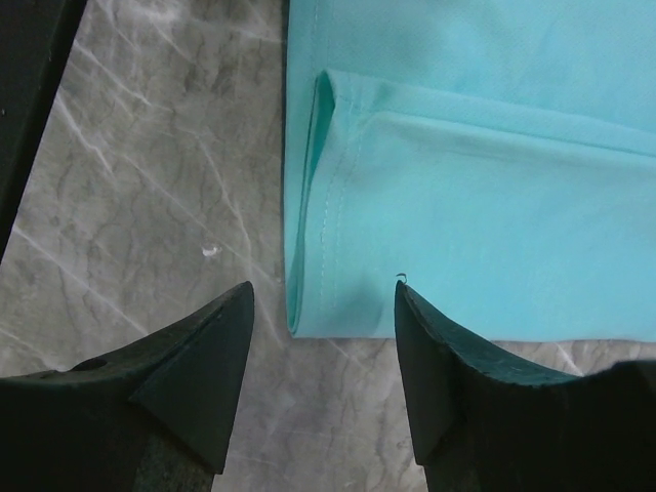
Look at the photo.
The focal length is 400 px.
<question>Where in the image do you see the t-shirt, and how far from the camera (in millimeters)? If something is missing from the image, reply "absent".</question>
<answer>(492, 205), 184 millimeters</answer>
